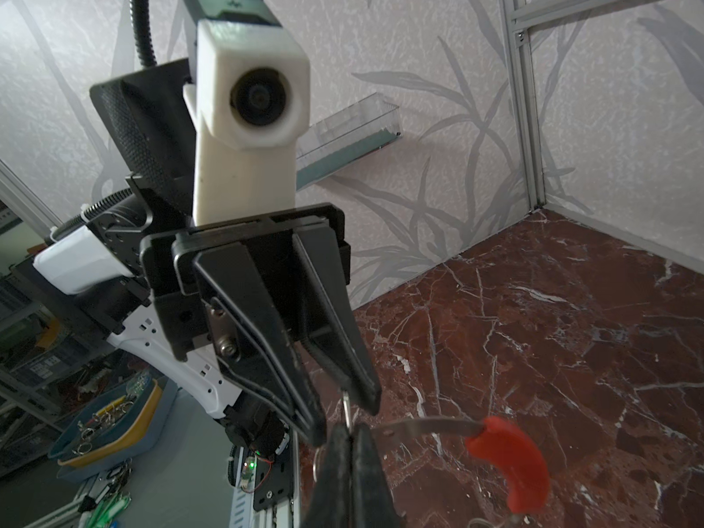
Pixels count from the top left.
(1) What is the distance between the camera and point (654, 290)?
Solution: Point (654, 290) sits about 18.9 inches away.
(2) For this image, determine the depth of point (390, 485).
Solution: Around 16.8 inches.
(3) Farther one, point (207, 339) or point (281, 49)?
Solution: My answer is point (207, 339).
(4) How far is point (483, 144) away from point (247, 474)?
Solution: Roughly 32.5 inches in a straight line.
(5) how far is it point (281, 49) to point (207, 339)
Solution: Approximately 5.1 inches.
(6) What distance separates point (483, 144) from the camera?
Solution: Point (483, 144) sits about 28.6 inches away.
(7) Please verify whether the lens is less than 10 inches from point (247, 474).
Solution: no
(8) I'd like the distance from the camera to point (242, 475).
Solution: It's roughly 20.9 inches from the lens.
